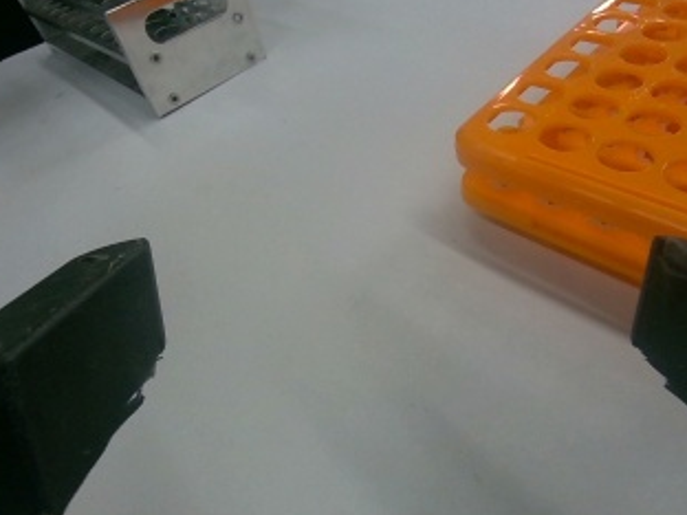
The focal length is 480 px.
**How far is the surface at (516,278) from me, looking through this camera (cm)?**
Approximately 19.6 cm

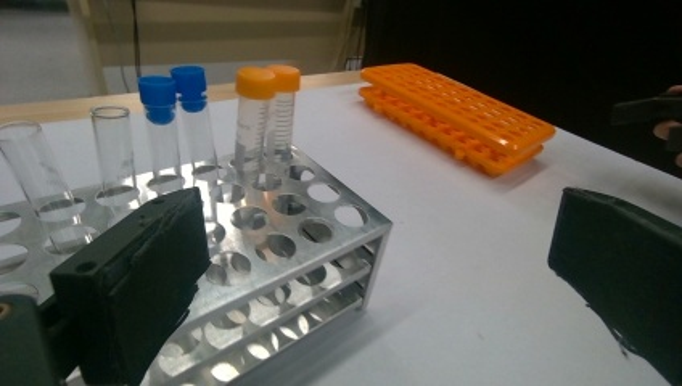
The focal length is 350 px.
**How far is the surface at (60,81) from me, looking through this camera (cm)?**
Approximately 193.2 cm

